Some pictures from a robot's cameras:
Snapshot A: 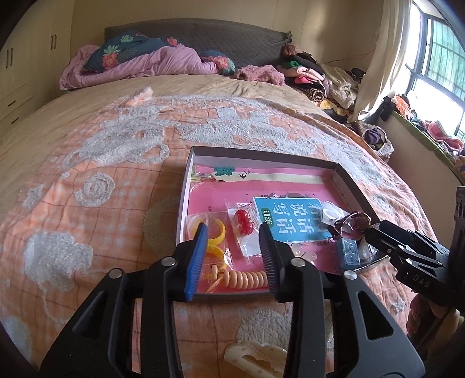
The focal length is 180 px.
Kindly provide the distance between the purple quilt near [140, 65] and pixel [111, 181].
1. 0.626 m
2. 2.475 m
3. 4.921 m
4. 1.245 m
4
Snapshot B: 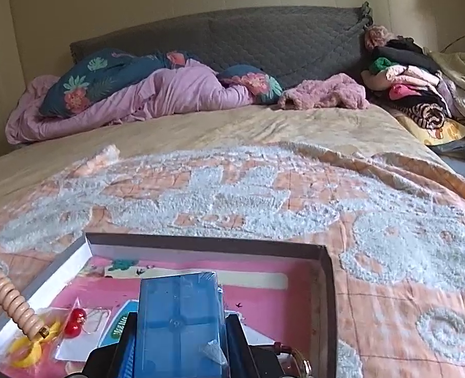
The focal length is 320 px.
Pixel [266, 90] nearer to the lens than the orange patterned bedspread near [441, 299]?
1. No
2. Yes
1
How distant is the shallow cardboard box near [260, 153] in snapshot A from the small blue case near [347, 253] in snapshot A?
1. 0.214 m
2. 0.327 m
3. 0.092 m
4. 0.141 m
1
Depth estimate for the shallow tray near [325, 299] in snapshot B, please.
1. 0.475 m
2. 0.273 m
2
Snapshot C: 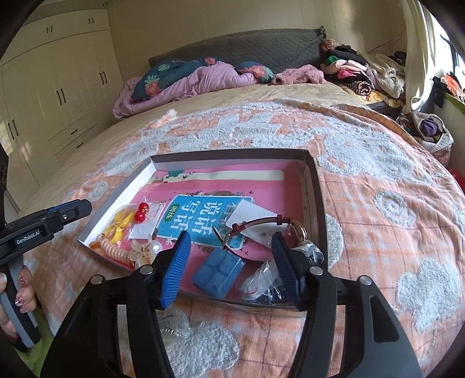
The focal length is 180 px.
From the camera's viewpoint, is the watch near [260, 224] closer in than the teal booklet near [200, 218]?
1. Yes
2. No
1
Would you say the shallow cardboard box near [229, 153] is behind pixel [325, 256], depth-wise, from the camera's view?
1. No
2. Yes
2
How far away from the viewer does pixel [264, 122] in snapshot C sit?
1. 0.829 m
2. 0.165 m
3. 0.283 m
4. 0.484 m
4
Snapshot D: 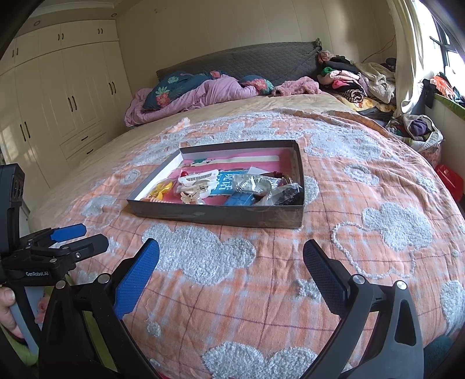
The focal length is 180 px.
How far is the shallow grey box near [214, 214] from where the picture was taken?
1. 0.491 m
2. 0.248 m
2
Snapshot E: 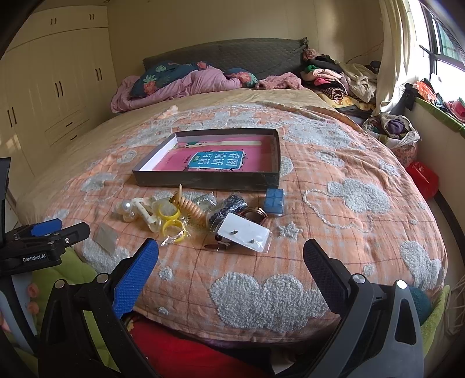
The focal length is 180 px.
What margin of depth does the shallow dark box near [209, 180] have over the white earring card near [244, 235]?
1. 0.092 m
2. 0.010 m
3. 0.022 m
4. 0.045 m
1
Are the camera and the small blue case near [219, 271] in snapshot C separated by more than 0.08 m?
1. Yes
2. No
1
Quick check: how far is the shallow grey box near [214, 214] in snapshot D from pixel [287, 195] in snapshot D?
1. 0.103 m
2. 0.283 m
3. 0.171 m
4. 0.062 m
1
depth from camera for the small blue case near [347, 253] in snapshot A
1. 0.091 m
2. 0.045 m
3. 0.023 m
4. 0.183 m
4
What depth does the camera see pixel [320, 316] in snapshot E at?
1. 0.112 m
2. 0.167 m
2
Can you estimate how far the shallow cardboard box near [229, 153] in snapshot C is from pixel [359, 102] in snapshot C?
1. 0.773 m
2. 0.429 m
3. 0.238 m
1
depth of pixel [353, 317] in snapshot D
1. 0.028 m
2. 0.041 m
2
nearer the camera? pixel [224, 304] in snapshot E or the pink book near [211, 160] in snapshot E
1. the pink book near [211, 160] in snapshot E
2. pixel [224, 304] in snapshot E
2
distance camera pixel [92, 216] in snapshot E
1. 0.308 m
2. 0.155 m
1
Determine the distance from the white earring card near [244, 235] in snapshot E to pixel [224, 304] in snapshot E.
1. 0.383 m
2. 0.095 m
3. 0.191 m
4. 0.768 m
2
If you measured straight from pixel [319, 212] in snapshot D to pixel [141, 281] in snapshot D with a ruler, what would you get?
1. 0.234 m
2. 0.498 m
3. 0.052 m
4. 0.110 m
1
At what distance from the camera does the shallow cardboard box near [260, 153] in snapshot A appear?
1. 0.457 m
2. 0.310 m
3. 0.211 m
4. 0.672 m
2
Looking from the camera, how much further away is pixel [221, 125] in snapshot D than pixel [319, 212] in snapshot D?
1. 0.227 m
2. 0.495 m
2
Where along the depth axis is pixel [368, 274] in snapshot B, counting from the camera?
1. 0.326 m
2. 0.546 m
1
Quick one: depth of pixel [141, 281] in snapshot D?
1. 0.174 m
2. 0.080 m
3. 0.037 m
2
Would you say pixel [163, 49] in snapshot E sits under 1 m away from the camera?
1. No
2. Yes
1
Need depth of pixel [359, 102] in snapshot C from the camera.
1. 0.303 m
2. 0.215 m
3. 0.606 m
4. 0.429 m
3
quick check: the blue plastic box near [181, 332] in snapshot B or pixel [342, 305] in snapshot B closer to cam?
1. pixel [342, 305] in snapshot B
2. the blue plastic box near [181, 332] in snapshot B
2
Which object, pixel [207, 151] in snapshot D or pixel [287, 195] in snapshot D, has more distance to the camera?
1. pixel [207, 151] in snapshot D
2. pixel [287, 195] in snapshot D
1
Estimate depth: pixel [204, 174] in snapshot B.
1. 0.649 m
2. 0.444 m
1
